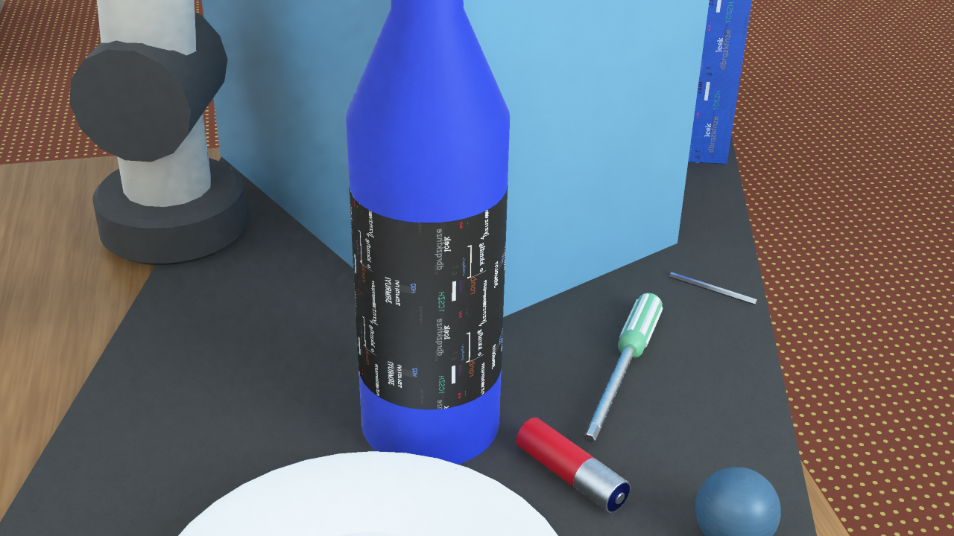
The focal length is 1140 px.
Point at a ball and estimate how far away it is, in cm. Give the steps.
Pixel: (737, 504)
Edges: (695, 501), (779, 501)
Size in pixels = 779 - 695 = 84 px
Actual size: about 3.9 cm
Depth = focal length * actual size / size in pixels = 1140 * 3.9 / 84 = 52.9 cm
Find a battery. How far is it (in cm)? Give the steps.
Pixel: (573, 464)
Edges: (522, 427), (624, 501)
Size in pixels = sqrt((624 - 522)^2 + (501 - 427)^2) = 126 px
Actual size: about 6.7 cm
Depth = focal length * actual size / size in pixels = 1140 * 6.7 / 126 = 60.6 cm
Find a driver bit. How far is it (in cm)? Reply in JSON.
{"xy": [713, 288], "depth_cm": 74.1}
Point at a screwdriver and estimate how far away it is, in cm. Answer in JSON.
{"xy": [629, 350], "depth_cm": 66.9}
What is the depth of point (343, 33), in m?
0.667
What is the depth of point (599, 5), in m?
0.643
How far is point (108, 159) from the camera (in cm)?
88.8
